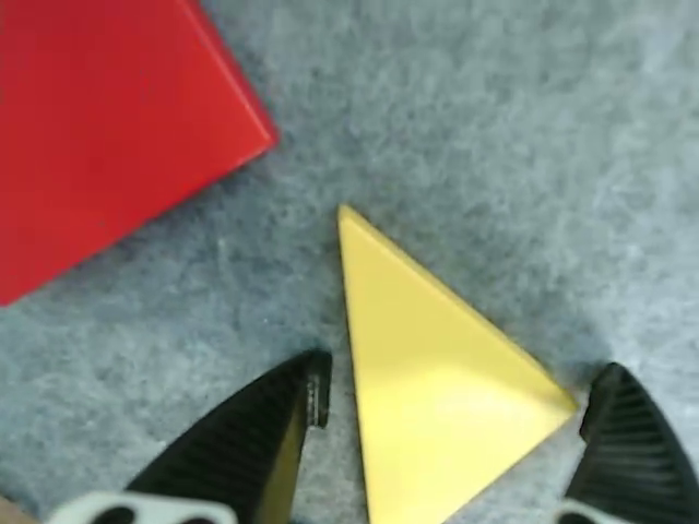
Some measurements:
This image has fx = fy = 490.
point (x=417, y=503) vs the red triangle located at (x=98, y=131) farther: point (x=417, y=503)
